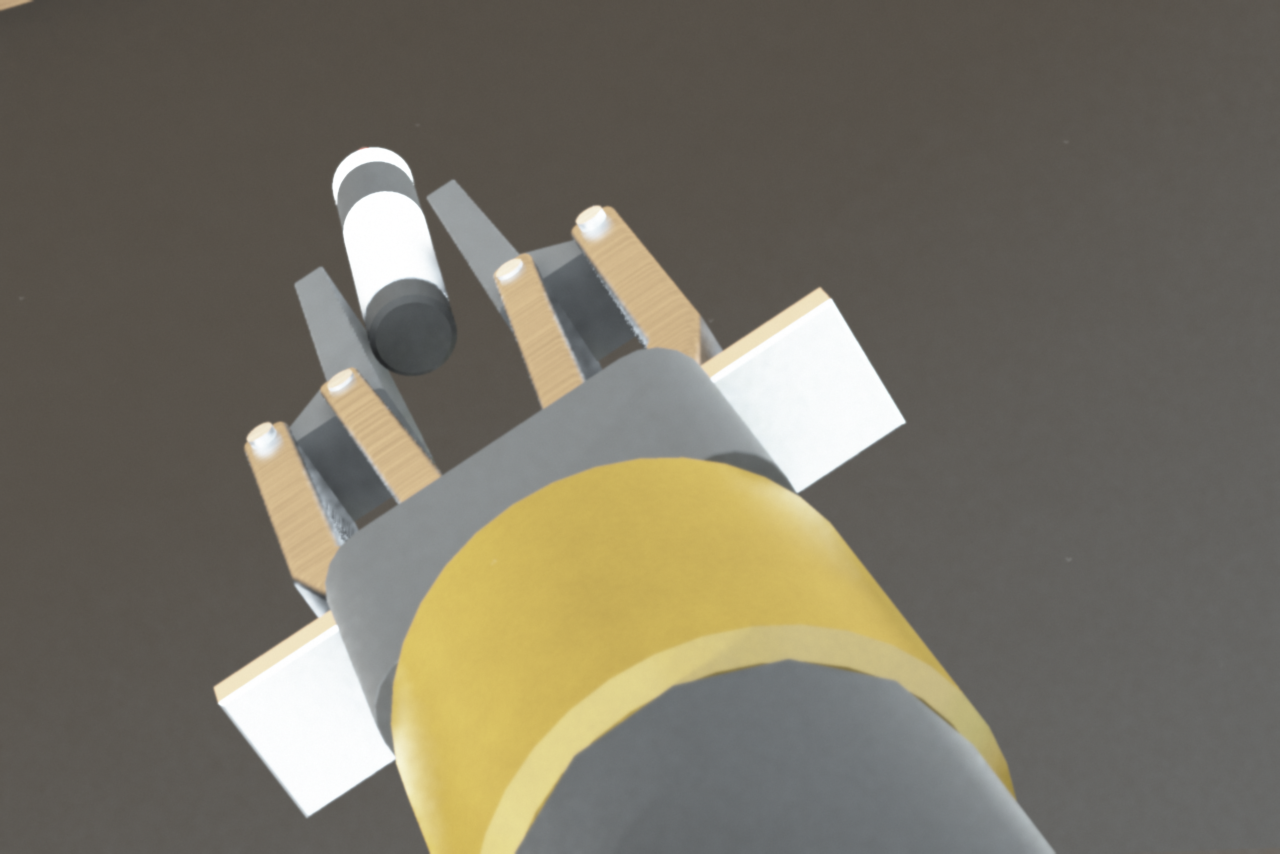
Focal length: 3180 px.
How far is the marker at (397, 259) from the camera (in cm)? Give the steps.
Real size ≈ 1.4 cm
Edges: (353, 272), (432, 249)
Size in the image = √((432 − 353)² + (272 − 249)²) = 82 px
Depth = focal length × real size ÷ size in the image = 3180 × 1.4 ÷ 82 = 54.3 cm
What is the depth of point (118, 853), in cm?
184.5
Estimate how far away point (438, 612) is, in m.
0.382
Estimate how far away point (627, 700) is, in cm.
34.1
